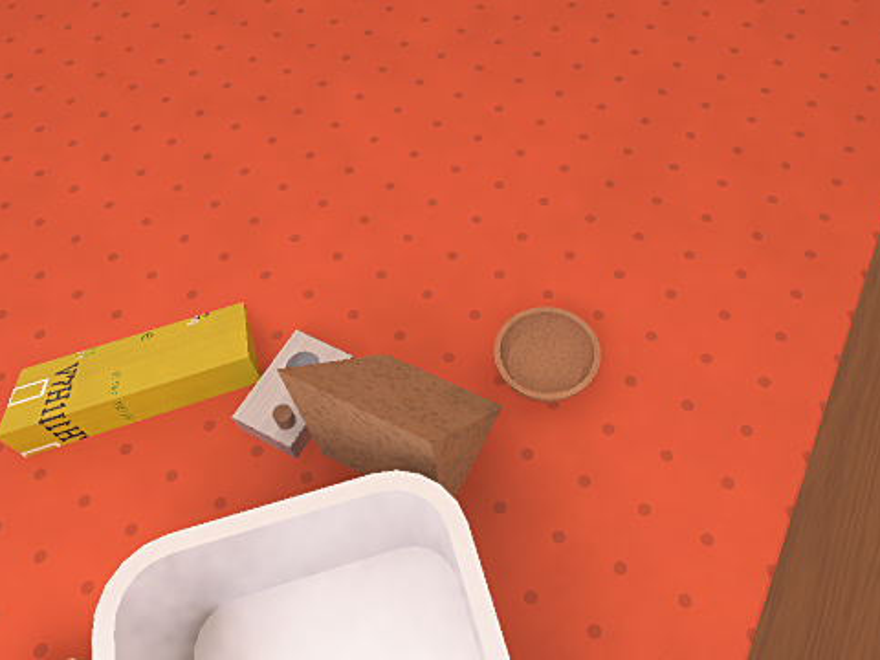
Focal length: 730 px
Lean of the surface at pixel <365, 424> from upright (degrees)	0
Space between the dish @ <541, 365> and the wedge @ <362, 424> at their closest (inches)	0.4
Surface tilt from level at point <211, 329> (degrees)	26
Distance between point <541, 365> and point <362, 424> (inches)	5.3
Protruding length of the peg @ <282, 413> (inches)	0.4
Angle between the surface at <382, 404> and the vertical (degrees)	36
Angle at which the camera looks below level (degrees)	59
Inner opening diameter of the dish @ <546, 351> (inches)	2.1
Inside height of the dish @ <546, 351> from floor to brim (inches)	0.4
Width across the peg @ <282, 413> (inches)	0.4
